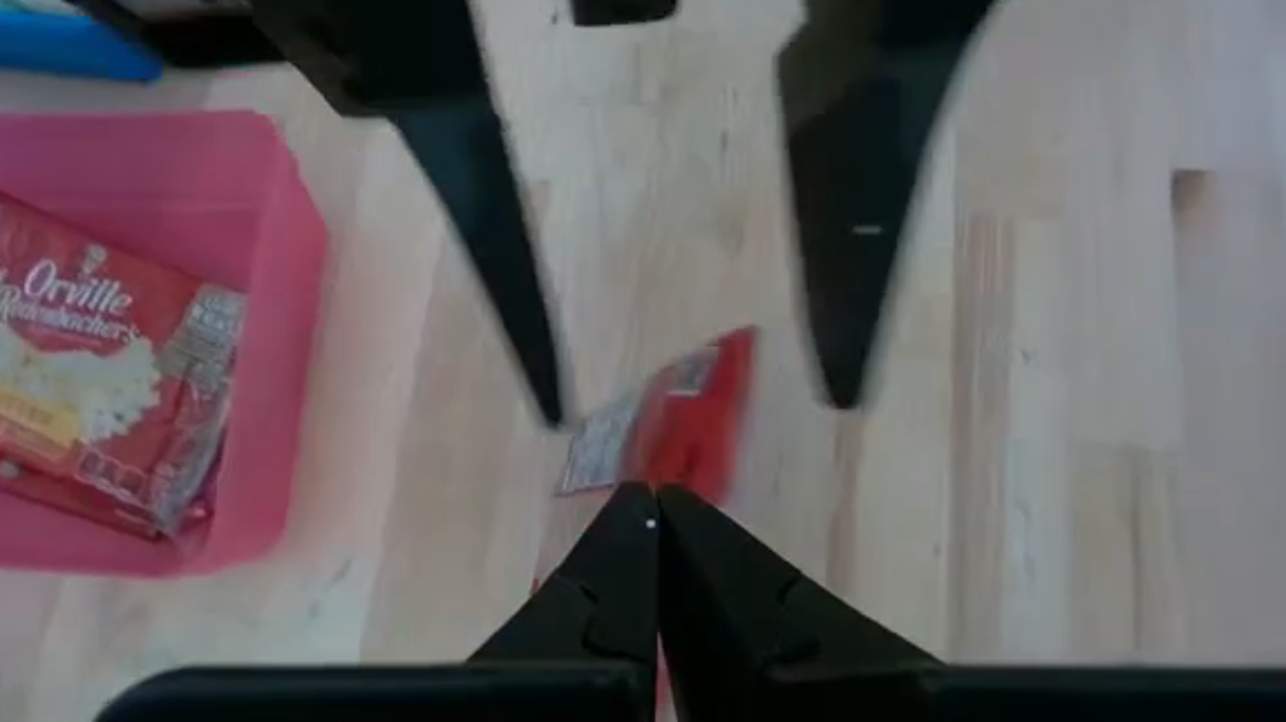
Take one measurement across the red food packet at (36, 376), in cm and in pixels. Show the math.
Real span ≈ 9.5 cm
Opposite edges: (1, 457), (96, 244)
Span in the image = √((96 - 1)² + (457 - 244)²) = 233 px
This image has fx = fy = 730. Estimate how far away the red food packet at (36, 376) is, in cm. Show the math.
Depth = focal length × real span / span in the image = 730 × 9.5 / 233 = 29.8 cm
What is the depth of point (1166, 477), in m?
0.293
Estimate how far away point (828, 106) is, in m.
0.124
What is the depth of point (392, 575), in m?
0.306
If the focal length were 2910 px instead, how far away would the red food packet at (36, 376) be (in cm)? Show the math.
Depth = focal length × real span / span in the image = 2910 × 9.5 / 233 = 118.6 cm
